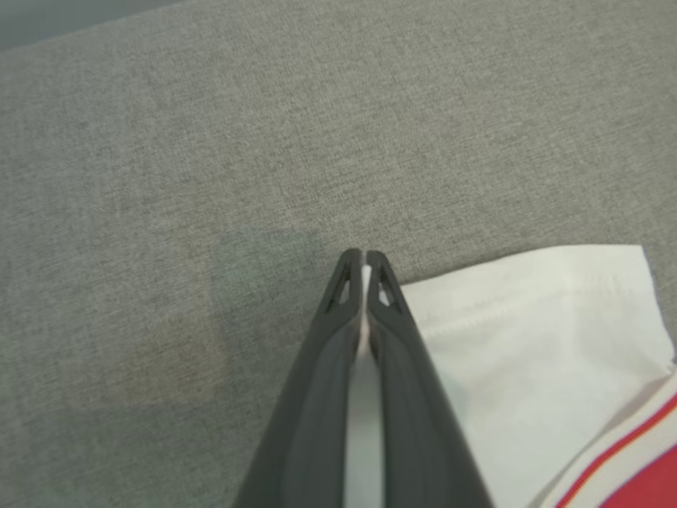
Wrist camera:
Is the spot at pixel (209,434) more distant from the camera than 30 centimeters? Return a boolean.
False
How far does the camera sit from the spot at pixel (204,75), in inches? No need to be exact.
About 5 inches.
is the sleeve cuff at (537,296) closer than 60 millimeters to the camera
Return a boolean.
False
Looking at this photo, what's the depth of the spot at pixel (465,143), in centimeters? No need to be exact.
About 12 centimeters.
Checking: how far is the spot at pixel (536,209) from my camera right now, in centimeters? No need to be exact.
About 12 centimeters.
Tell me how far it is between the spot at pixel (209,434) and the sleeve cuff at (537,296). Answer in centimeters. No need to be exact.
About 11 centimeters.
